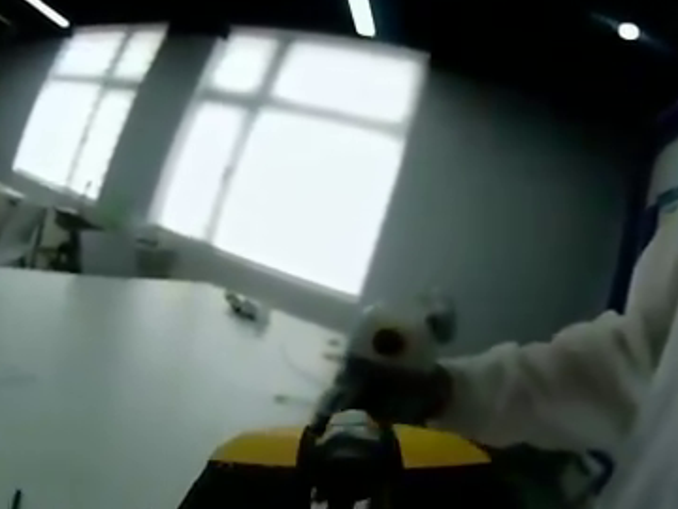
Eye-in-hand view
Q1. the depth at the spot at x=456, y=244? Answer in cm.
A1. Approximately 238cm

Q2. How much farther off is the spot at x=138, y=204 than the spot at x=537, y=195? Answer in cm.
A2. Approximately 52cm

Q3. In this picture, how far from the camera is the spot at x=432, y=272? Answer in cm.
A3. Approximately 240cm

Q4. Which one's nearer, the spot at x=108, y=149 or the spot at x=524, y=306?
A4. The spot at x=524, y=306

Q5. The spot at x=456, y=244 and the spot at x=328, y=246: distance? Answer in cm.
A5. Approximately 82cm

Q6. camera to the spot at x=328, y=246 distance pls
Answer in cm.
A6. Approximately 258cm

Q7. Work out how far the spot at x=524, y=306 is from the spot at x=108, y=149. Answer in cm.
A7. Approximately 341cm

